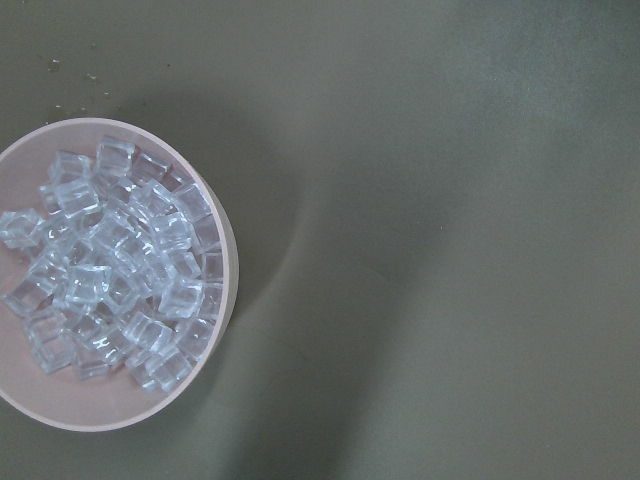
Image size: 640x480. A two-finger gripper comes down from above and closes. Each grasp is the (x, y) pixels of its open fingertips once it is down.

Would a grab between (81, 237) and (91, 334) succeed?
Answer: Yes

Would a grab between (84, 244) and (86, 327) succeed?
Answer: Yes

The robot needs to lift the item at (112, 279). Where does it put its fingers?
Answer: [[87, 247], [87, 325]]

